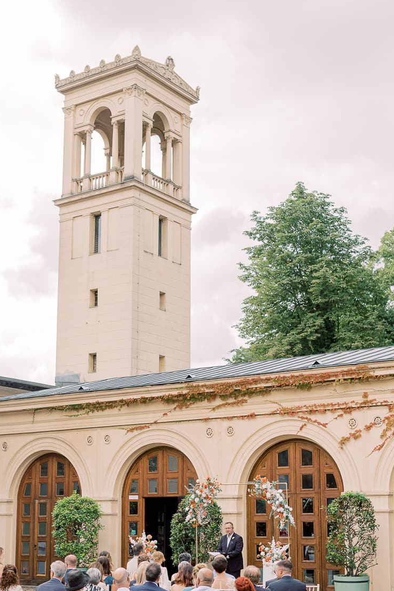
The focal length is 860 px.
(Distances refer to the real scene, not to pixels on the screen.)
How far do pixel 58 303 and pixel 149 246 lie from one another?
17.3ft

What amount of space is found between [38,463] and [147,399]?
14.9 feet

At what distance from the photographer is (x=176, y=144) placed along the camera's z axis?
43703 millimetres

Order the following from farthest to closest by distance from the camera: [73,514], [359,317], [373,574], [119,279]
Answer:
[119,279], [359,317], [73,514], [373,574]

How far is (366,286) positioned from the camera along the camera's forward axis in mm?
33987

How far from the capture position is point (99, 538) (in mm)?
21664

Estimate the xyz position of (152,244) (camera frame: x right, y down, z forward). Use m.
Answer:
(-2.04, -2.38, 40.20)

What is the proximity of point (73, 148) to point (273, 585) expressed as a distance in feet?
113

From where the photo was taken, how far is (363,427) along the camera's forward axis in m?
18.0

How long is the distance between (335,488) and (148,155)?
26717 millimetres

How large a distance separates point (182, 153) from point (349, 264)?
12.6 meters

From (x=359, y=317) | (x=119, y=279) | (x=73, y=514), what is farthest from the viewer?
(x=119, y=279)

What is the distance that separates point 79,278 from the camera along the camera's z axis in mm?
40407

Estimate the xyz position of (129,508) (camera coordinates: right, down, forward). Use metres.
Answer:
(-1.70, 5.39, 21.69)

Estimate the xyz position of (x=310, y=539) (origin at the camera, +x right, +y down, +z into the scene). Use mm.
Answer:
(2457, 5293, 18527)

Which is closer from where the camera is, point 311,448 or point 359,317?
point 311,448

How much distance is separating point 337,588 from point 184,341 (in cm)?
2505

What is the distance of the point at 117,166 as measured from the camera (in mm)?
41002

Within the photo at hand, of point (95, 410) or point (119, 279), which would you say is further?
point (119, 279)

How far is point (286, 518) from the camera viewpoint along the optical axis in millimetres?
18157

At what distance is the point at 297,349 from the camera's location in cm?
3342

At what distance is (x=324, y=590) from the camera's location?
18.2 m

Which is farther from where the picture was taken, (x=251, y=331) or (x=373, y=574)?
(x=251, y=331)
